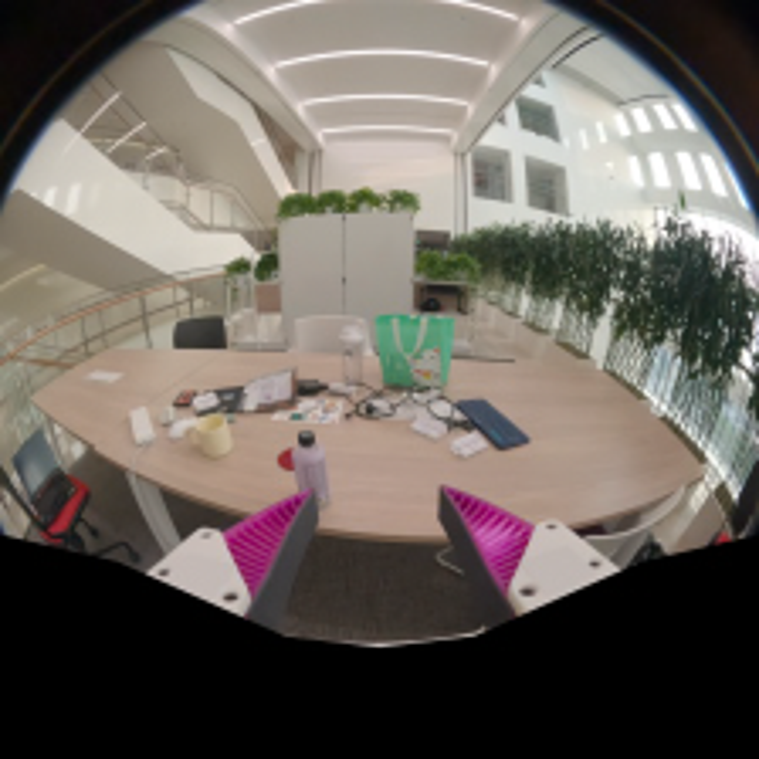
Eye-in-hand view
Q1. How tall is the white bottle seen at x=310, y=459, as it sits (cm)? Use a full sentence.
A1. In this pose, the height of the white bottle seen at x=310, y=459 is 16.7 cm.

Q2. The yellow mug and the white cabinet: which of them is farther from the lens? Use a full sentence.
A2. Given the yellow mug and the white cabinet, the farther one from the lens is the white cabinet.

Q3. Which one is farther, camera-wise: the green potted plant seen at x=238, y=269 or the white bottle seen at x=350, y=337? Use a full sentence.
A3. Between the green potted plant seen at x=238, y=269 and the white bottle seen at x=350, y=337, the more distant from the lens is the green potted plant.

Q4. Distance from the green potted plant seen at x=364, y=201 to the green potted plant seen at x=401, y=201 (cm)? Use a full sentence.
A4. The distance from the green potted plant seen at x=401, y=201 to the green potted plant seen at x=364, y=201 is 42.6 cm.

